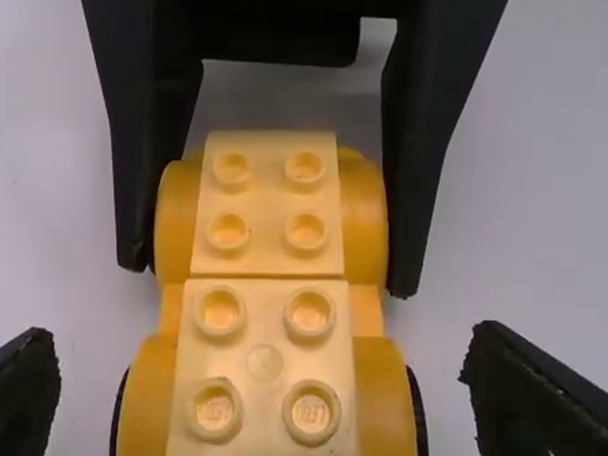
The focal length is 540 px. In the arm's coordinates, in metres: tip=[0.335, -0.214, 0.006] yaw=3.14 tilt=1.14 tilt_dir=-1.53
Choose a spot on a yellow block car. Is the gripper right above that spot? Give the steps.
Yellow block car: at (262, 360)
Spot straight below the gripper: (263, 358)
Offset right in the image ≈ 0.000 m
Offset up in the image ≈ 0.000 m
Image right, in the arm's axes = (cos(yaw), sin(yaw)) = (cos(3.14), sin(3.14)) = (-1.000, 0.002)
Image up, in the arm's axes = (-sin(yaw), cos(yaw)) = (-0.002, -1.000)
Move = offset right × image right + offset up × image up = 0.000 × (-1.000, 0.002) + 0.000 × (-0.002, -1.000) = (0.000, 0.000) m
New position = tip + move = (0.335, -0.214) + (0.000, 0.000) = (0.335, -0.214) m
Distance to move = √(0.000² + 0.000²) = 0.000 m
Lined up (within 0.02 m)? 0.000 < 0.02, so yes
